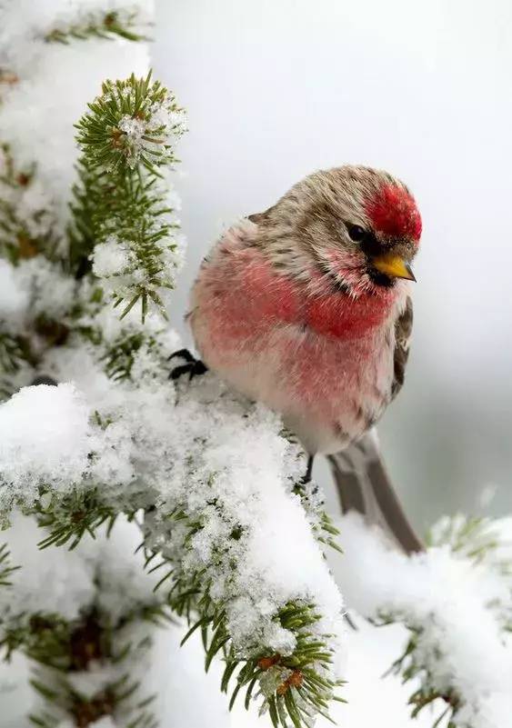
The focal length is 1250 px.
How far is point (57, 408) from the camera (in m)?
0.280
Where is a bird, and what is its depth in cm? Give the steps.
Position in the image: (319, 320)
Endpoints: (300, 181), (344, 508)
Size in the image = √((344 - 300)² + (508 - 181)²) = 330 px
True size ≈ 9.3 cm
Distance = focal length × true size / size in the image = 1250 × 9.3 / 330 = 35.2 cm
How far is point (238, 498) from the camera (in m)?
0.281
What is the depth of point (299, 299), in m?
0.345
